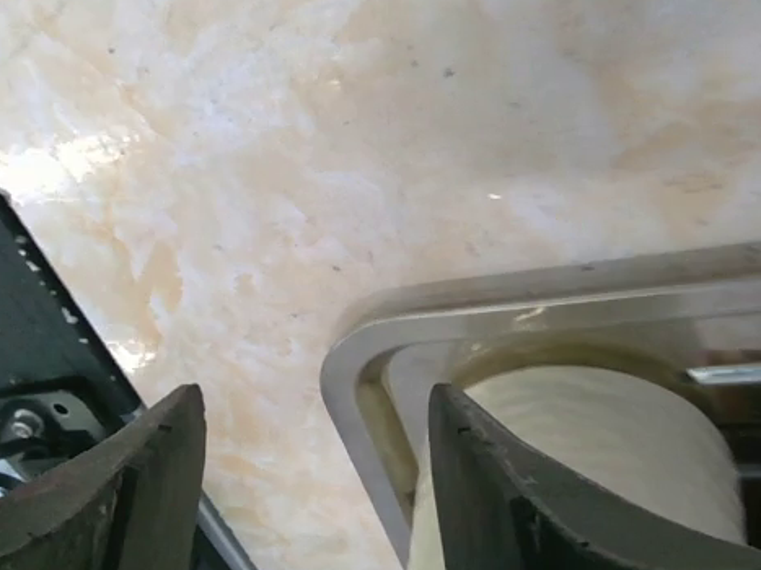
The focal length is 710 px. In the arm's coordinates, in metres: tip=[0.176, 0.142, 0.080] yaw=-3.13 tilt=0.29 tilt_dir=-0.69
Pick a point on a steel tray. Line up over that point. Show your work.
Steel tray: pixel (621, 287)
Spot straight below the gripper: (377, 213)
Offset right in the image ≈ 0.073 m
Offset up in the image ≈ -0.014 m
Image right, in the arm's axes = (cos(yaw), sin(yaw)) = (cos(-3.13), sin(-3.13)) = (-1.000, -0.012)
Image up, in the arm's axes = (-sin(yaw), cos(yaw)) = (0.012, -1.000)
Move = offset right × image right + offset up × image up = 0.073 × (-1.000, -0.012) + (-0.014) × (0.012, -1.000) = (-0.073, 0.013) m
New position = tip + move = (0.176, 0.142) + (-0.073, 0.013) = (0.103, 0.155) m
Distance to move = √((-0.073)² + 0.013²) = 0.074 m
Lined up already (within 0.02 m)? 0.074 ≥ 0.02, so no
